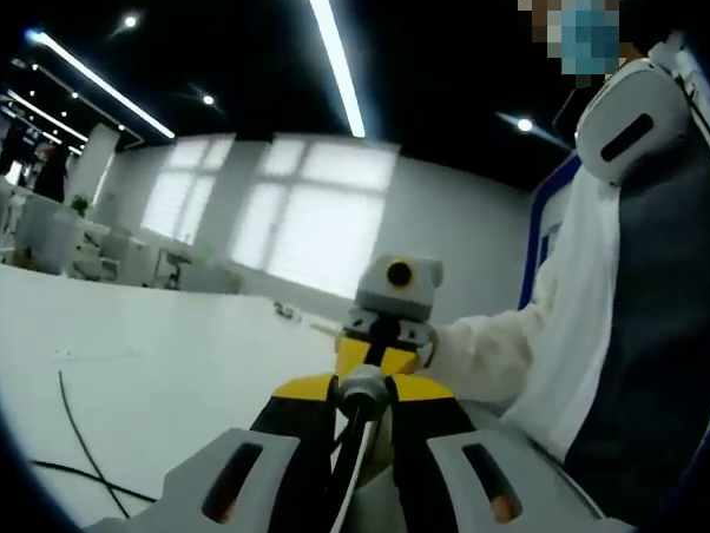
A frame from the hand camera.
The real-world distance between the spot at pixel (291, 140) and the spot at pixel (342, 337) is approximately 10 feet.
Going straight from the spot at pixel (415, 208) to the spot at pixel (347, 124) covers 4 feet.
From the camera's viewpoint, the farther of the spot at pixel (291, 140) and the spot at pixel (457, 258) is the spot at pixel (291, 140).
